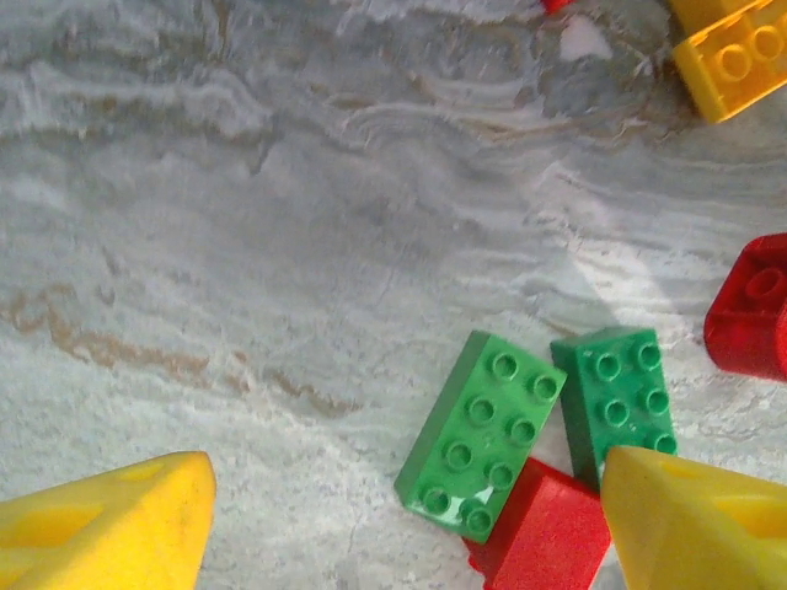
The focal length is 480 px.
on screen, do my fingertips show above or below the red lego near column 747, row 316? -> below
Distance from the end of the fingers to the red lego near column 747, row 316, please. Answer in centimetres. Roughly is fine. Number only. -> 15
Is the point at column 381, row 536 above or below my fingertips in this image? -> below
